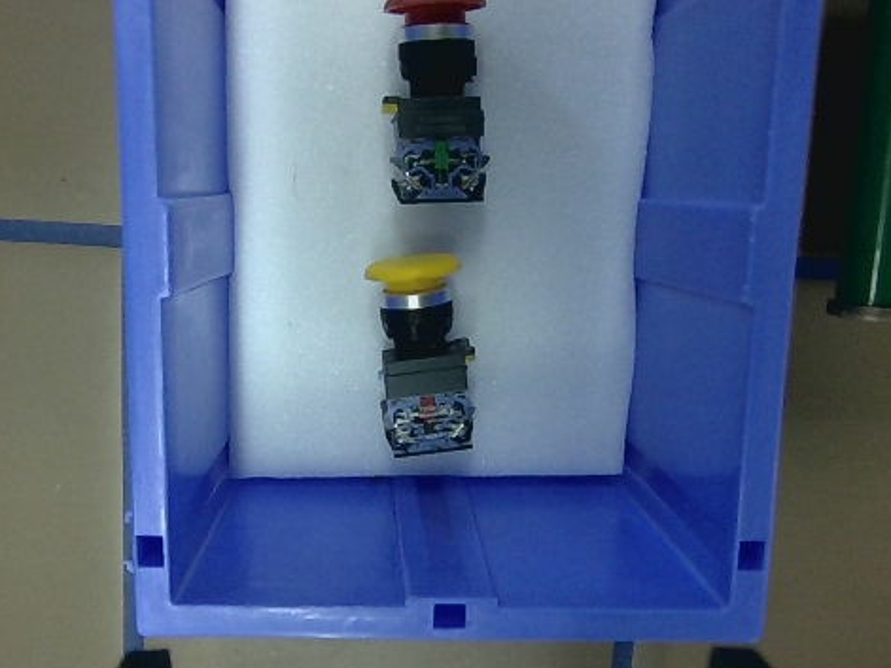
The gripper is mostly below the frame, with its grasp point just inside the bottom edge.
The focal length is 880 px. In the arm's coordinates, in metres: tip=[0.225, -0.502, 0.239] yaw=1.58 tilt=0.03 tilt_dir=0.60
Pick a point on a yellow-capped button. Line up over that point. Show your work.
Yellow-capped button: at (415, 273)
Going straight down, the gripper lands at: (407, 432)
Offset right in the image ≈ 0.005 m
Offset up in the image ≈ 0.063 m
Image right, in the arm's axes = (cos(yaw), sin(yaw)) = (cos(1.58), sin(1.58)) = (-0.009, 1.000)
Image up, in the arm's axes = (-sin(yaw), cos(yaw)) = (-1.000, -0.009)
Move = offset right * image right + offset up * image up = 0.005 * (-0.009, 1.000) + 0.063 * (-1.000, -0.009) = (-0.063, 0.004) m
Goal = tip + move = (0.225, -0.502) + (-0.063, 0.004) = (0.162, -0.498) m
Distance to move = sqrt((-0.063)^2 + 0.004^2) = 0.063 m
Lined up already (within 0.02 m)? 0.063 >= 0.02, so no
